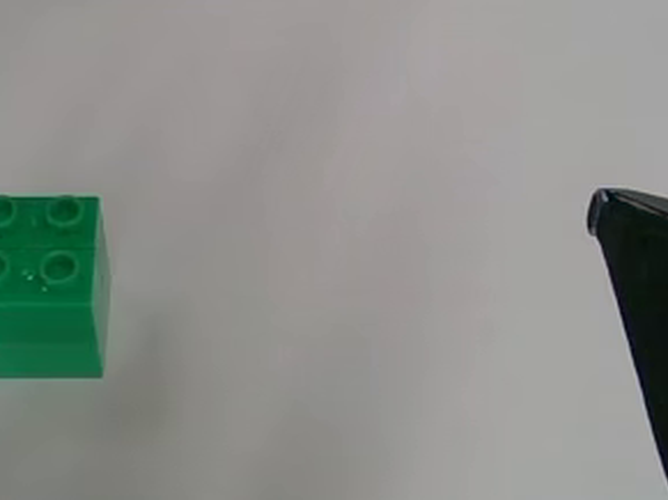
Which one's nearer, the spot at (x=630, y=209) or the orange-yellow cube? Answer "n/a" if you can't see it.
n/a

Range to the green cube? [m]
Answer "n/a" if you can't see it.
Around 0.196 meters

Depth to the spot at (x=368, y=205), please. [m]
Around 0.272 meters

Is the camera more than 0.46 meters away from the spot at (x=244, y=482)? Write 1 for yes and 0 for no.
0

